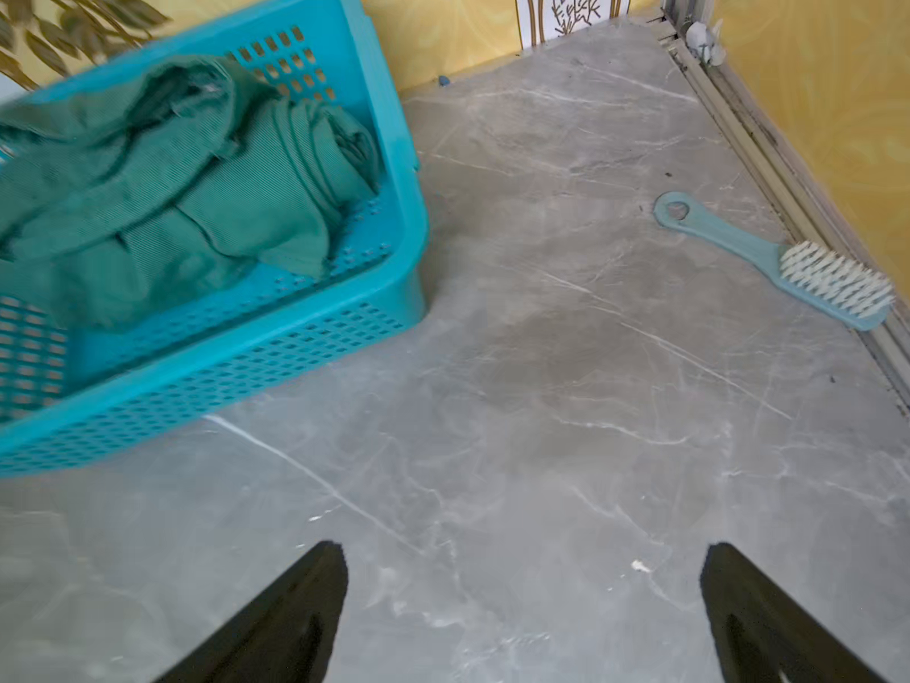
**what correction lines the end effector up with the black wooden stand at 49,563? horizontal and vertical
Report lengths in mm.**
black wooden stand not found

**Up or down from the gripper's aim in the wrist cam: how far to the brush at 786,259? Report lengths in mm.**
up: 17 millimeters

